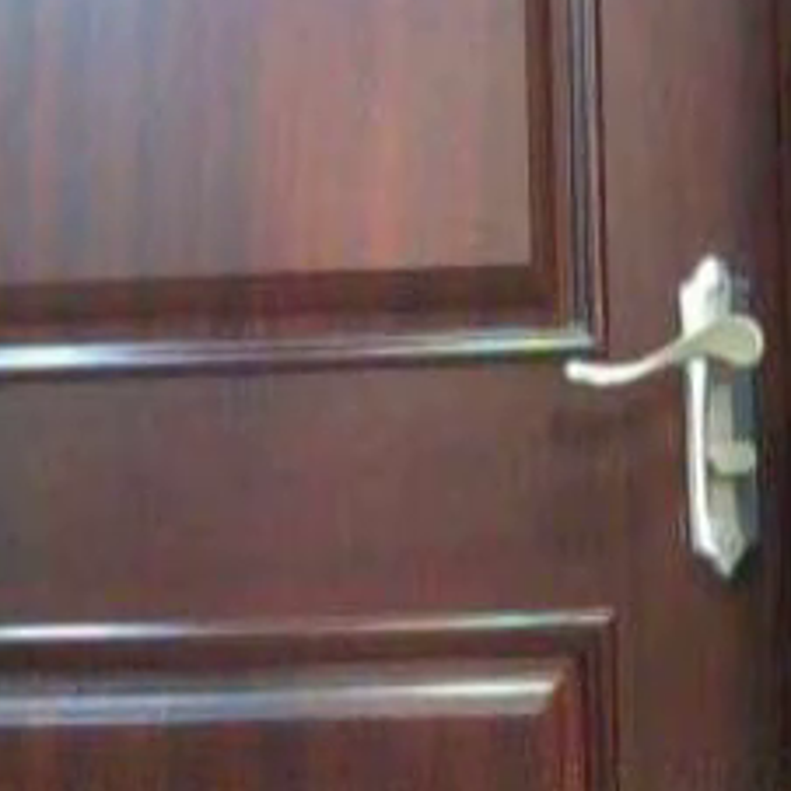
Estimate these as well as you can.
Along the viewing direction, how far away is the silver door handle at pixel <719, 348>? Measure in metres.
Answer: 0.67 metres.
